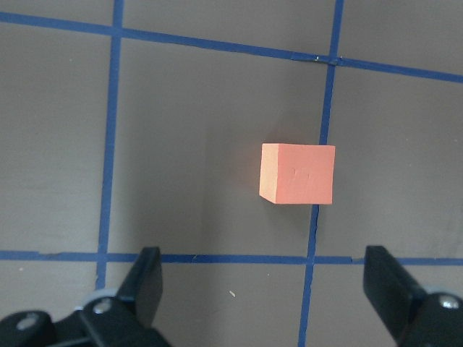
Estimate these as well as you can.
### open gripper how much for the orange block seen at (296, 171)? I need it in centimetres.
The orange block seen at (296, 171): about 5.2 centimetres.

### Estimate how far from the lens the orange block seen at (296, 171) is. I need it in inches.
It's about 11.8 inches away.

